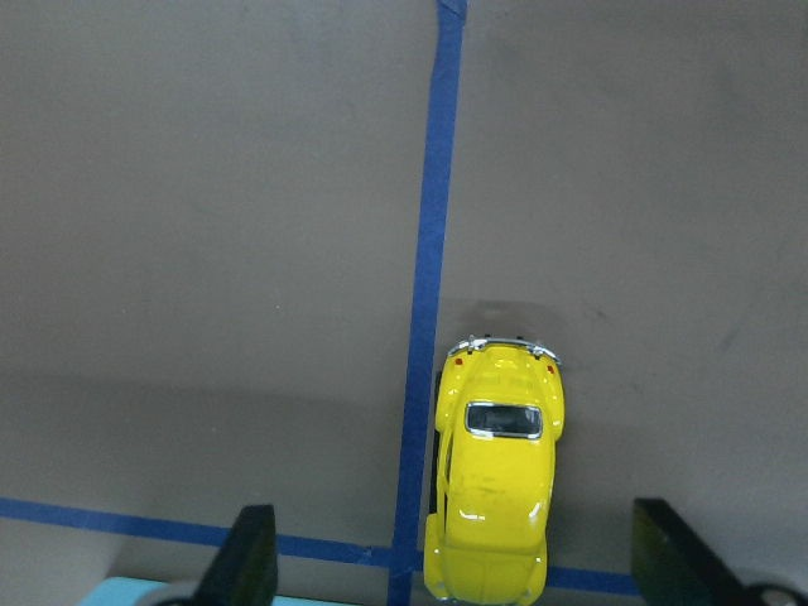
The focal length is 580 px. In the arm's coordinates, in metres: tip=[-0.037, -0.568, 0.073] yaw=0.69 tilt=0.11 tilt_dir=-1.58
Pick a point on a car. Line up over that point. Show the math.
Car: at (500, 390)
Going straight down, the gripper lands at: (451, 458)
Offset right in the picture ≈ 0.017 m
Offset up in the picture ≈ 0.021 m
Picture right, in the arm's axes = (cos(yaw), sin(yaw)) = (cos(0.69), sin(0.69)) = (0.771, 0.637)
Picture up, in the arm's axes = (-sin(yaw), cos(yaw)) = (-0.637, 0.771)
Move = offset right × picture right + offset up × picture up = 0.017 × (0.771, 0.637) + 0.021 × (-0.637, 0.771) = (0.000, 0.027) m
Goal = tip + move = (-0.037, -0.568) + (0.000, 0.027) = (-0.037, -0.541) m
Distance to move = √(0.000² + 0.027²) = 0.027 m
Lined up before moving (within 0.02 m)? 0.027 ≥ 0.02, so no
